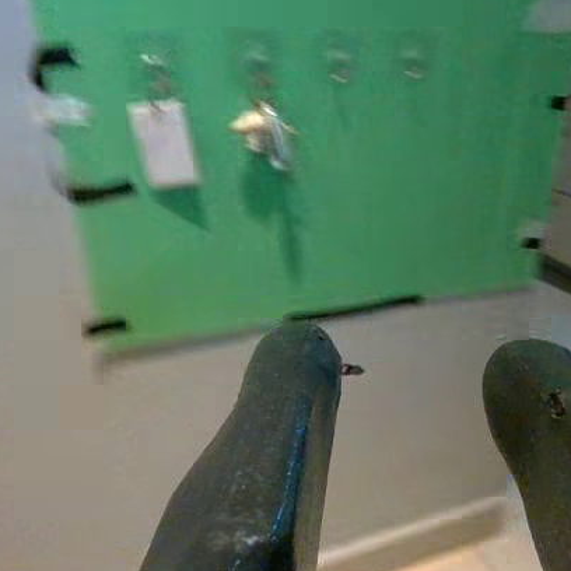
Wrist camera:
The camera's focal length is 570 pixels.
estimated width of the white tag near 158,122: 46 millimetres.
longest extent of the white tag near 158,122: 74 millimetres.
